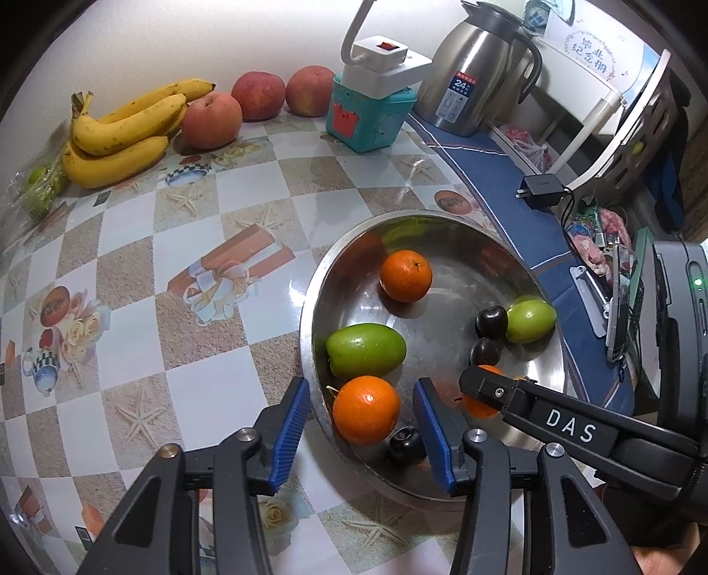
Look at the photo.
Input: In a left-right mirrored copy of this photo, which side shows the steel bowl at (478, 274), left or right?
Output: left
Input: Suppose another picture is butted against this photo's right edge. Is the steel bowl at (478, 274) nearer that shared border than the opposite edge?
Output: yes
